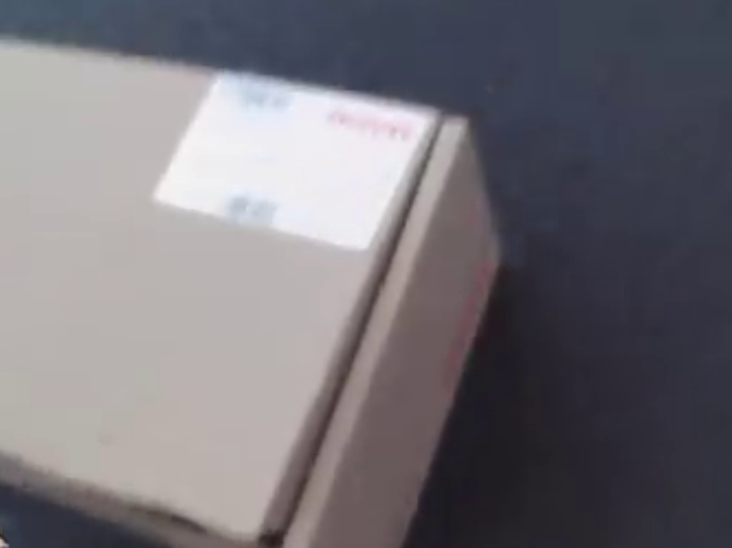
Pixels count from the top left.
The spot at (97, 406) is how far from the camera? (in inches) Approximately 12.4 in.
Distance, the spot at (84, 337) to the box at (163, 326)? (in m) Approximately 0.024 m.
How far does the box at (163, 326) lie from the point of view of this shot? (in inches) Approximately 12.6 in.
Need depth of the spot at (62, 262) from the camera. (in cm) Approximately 33.7 cm.
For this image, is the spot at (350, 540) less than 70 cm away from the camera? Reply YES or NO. YES.
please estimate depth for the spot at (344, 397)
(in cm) Approximately 31.0 cm.
